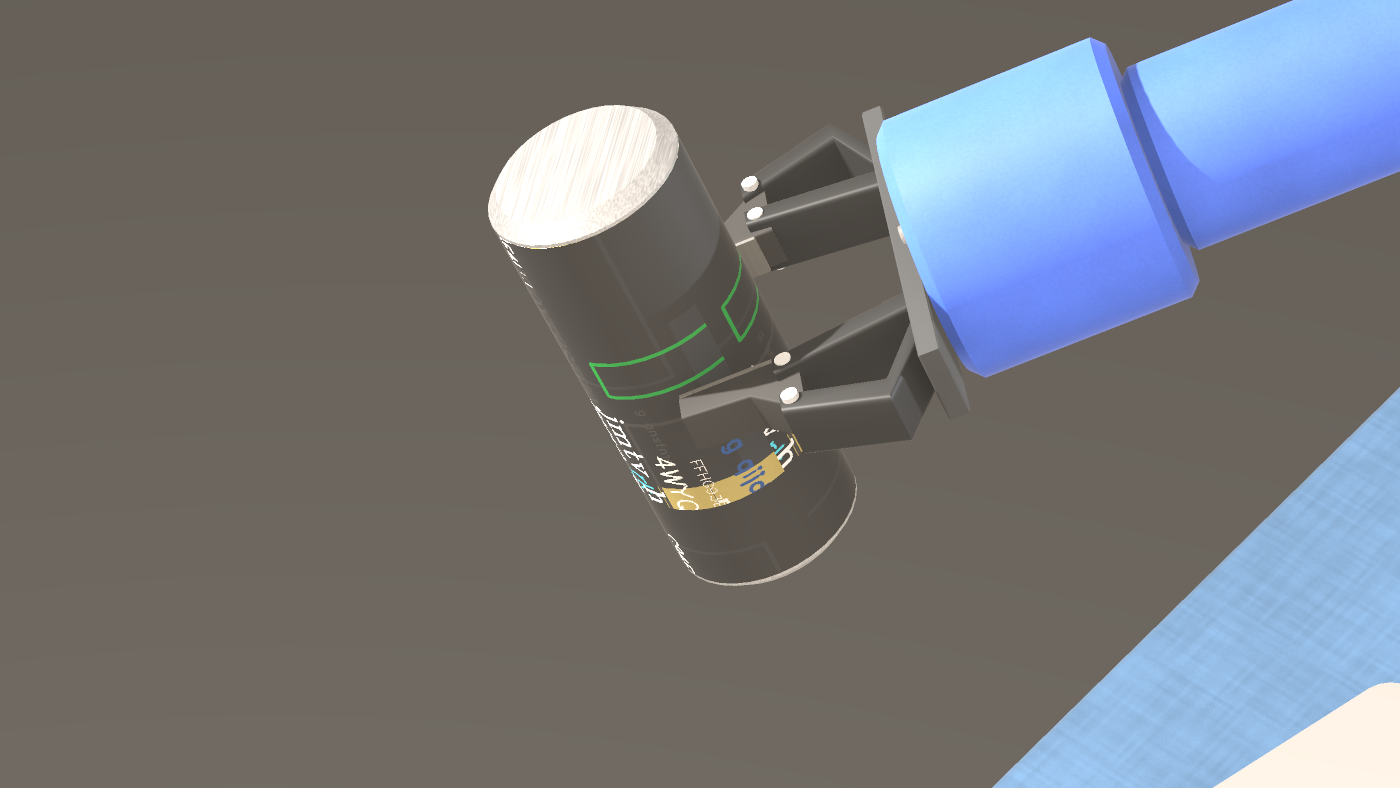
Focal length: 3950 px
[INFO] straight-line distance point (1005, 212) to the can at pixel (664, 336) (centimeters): 9.3
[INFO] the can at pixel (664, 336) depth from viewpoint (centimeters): 101.3
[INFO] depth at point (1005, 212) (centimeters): 99.8
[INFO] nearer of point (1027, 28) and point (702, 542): point (702, 542)
